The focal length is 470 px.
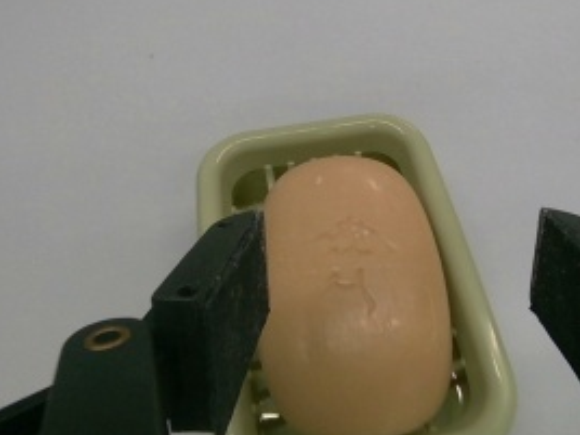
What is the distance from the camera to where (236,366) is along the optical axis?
81mm

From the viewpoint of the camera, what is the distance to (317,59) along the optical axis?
9.46 inches

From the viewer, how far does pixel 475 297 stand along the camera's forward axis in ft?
0.462

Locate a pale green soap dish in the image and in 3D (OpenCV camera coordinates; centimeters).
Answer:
[457, 260], at (5.5, 1.4, 14.8)

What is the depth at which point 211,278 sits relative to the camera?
0.243 feet

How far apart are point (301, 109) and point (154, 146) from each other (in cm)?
6.9

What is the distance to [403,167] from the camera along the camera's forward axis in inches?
6.93

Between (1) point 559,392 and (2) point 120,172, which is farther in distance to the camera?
(2) point 120,172

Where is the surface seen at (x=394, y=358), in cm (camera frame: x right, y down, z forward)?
(2.8, 3.7, 12.2)

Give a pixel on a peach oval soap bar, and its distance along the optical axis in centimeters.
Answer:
[358,314], 12.5 centimeters

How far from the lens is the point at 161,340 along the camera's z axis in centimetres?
7.0

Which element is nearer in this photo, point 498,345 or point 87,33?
point 498,345

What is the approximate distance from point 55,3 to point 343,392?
0.880 ft

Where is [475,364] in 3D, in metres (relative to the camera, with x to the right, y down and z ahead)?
(0.055, 0.044, 0.133)

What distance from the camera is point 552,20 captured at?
239 millimetres

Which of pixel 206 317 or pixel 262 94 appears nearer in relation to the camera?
pixel 206 317

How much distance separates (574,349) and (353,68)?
0.613ft

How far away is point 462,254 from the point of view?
0.149 meters

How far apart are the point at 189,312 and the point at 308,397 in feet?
0.225
